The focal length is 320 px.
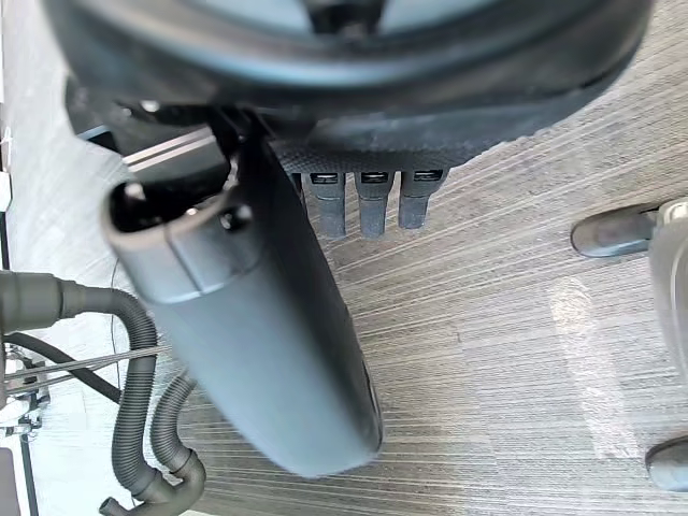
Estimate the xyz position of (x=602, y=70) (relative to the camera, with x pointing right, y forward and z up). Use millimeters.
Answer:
(38, 48, 29)

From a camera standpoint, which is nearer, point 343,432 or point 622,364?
point 343,432

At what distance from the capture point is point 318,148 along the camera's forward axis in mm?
74

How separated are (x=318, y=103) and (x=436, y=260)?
60.6 cm

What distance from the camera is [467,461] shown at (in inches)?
24.06

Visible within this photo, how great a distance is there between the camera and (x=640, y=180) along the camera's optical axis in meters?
0.467

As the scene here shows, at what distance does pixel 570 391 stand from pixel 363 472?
46.5 cm

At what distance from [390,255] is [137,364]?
51.0 cm

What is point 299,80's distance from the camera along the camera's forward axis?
0.146ft

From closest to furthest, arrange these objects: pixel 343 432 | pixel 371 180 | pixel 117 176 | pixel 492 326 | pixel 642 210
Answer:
pixel 343 432, pixel 371 180, pixel 642 210, pixel 492 326, pixel 117 176

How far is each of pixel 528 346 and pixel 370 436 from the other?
0.575 metres

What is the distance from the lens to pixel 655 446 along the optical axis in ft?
1.533

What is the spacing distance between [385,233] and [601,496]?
0.568 meters

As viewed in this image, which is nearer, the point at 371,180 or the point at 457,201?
the point at 371,180

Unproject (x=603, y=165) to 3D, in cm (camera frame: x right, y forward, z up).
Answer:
(38.5, 48.8, 14.6)

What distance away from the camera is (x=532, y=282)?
21.47 inches

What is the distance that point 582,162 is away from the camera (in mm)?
502

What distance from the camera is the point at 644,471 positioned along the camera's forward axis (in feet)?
1.550

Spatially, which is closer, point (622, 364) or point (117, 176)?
point (622, 364)

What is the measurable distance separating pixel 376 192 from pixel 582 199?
503 millimetres

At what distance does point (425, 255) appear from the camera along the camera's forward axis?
25.25 inches

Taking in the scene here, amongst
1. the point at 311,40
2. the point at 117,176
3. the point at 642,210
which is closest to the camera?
the point at 311,40

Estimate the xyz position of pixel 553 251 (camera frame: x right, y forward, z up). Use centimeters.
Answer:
(33.2, 52.7, 1.7)
